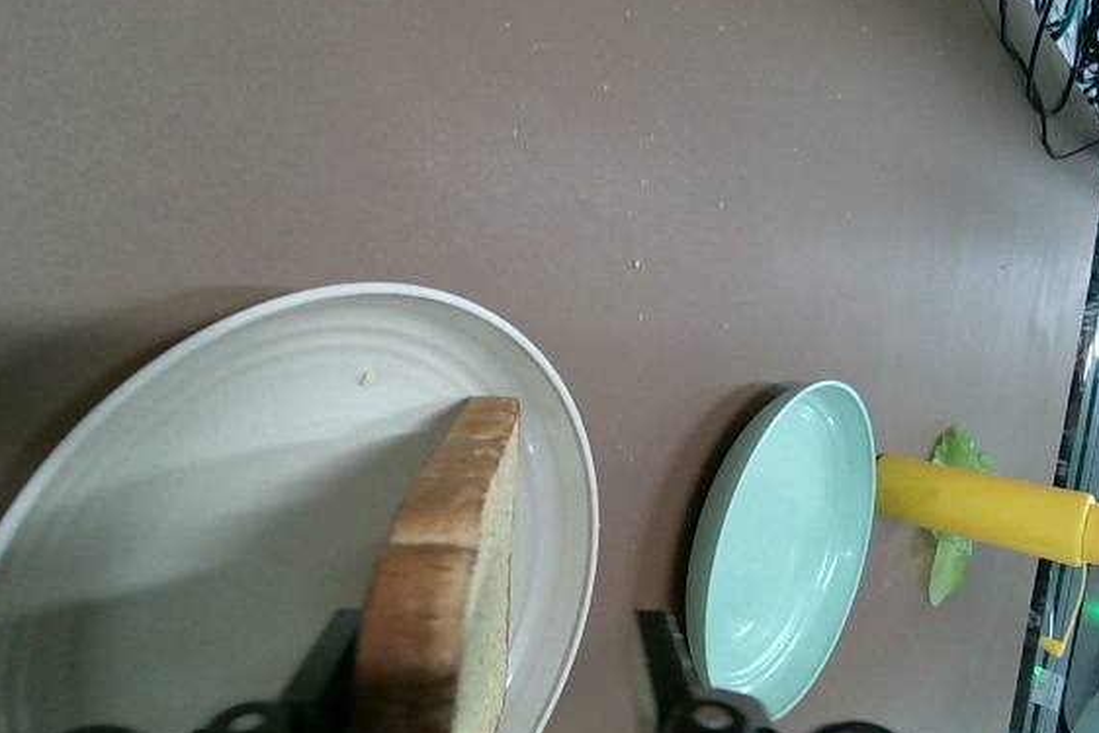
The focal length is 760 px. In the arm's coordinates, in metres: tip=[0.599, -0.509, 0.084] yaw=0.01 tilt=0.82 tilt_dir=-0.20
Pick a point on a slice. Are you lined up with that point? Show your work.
Slice: pixel (433, 644)
Spot straight below the gripper: (298, 524)
Gap right in the picture ≈ -0.031 m, after correcting for the viewing angle (in raw pixels, the point is right of the landing spot)
Gap up in the picture ≈ 0.024 m, after correcting for the viewing angle (in raw pixels, the point is below the landing spot)
Picture right, in the arm's axes = (cos(yaw), sin(yaw)) = (cos(0.01), sin(0.01)) = (1.000, 0.010)
Picture up, in the arm's axes = (-sin(yaw), cos(yaw)) = (-0.010, 1.000)
Move = gap right × picture right + gap up × picture up = -0.031 × (1.000, 0.010) + 0.024 × (-0.010, 1.000) = (-0.031, 0.024) m
Goal = tip + move = (0.599, -0.509) + (-0.031, 0.024) = (0.568, -0.485) m
Length of the move = √((-0.031)² + 0.024²) = 0.039 m
Lined up (within 0.02 m)? 0.039 ≥ 0.02, so no
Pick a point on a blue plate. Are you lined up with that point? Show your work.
Blue plate: pixel (781, 542)
Spot straight below the gripper: (298, 524)
Gap right in the picture ≈ 0.308 m
Gap up in the picture ≈ -0.124 m
Picture right, in the arm's axes = (cos(yaw), sin(yaw)) = (cos(0.01), sin(0.01)) = (1.000, 0.010)
Picture up, in the arm's axes = (-sin(yaw), cos(yaw)) = (-0.010, 1.000)
Move = gap right × picture right + gap up × picture up = 0.308 × (1.000, 0.010) + (-0.124) × (-0.010, 1.000) = (0.309, -0.121) m
Goal = tip + move = (0.599, -0.509) + (0.309, -0.121) = (0.908, -0.630) m
Length of the move = √(0.309² + (-0.121)²) = 0.332 m
Lined up (within 0.02 m)? 0.332 ≥ 0.02, so no
